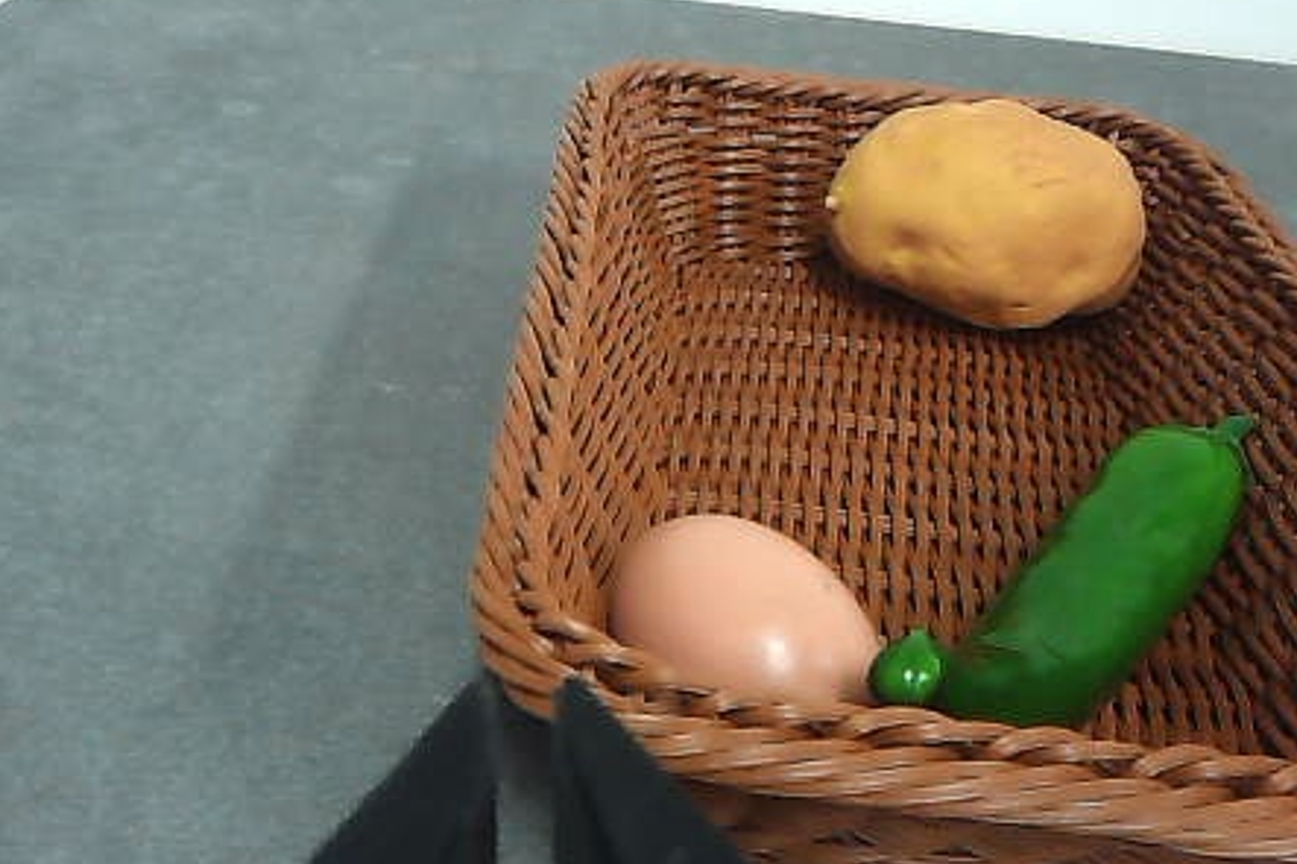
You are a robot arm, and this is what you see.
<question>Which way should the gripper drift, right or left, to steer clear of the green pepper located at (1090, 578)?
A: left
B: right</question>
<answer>A</answer>
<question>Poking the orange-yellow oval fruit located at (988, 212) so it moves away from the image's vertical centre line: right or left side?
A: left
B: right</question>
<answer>A</answer>
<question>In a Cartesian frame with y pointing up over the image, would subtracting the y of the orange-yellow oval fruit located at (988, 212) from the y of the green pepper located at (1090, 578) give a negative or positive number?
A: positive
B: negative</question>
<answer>B</answer>
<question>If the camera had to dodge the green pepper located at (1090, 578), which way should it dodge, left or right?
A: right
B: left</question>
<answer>B</answer>
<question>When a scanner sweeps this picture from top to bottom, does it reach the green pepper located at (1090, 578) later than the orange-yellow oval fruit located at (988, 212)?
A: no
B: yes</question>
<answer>B</answer>
